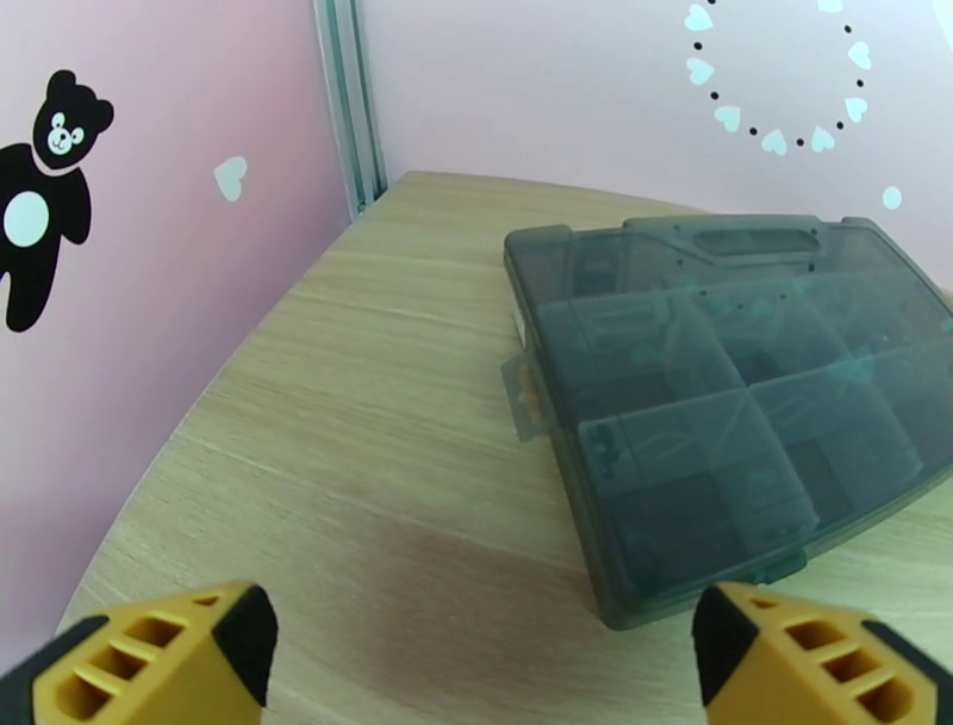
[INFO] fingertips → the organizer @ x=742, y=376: 149 mm
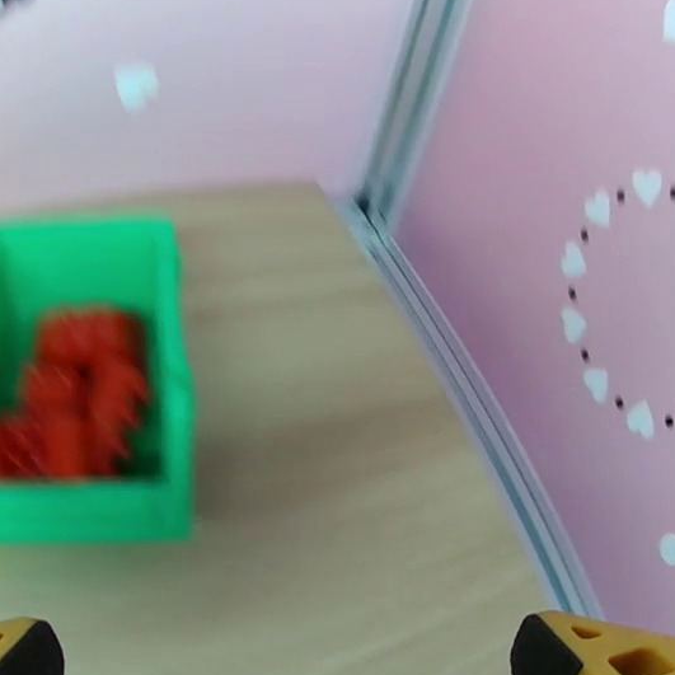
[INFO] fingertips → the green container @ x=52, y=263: 278 mm
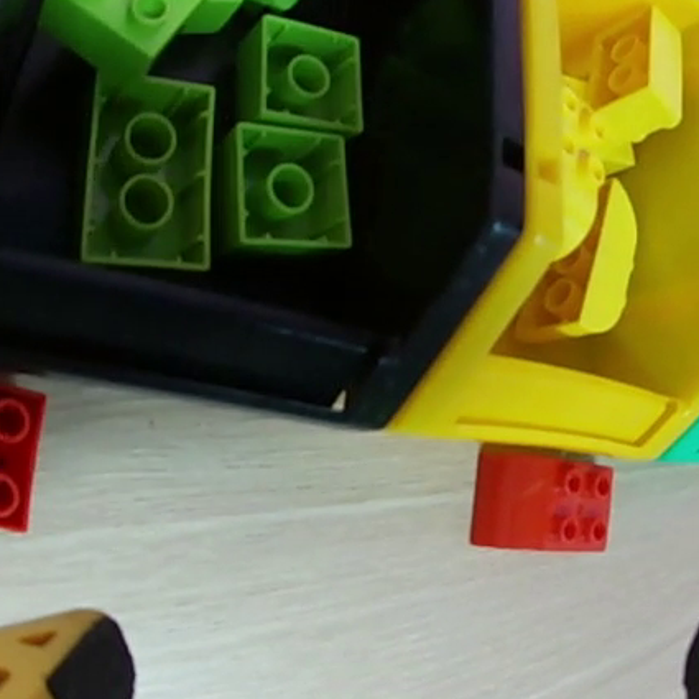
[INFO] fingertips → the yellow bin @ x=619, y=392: 137 mm
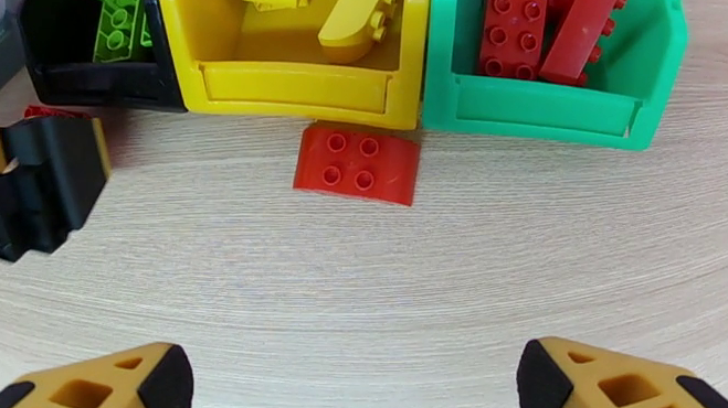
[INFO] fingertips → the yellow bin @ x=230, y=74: 163 mm
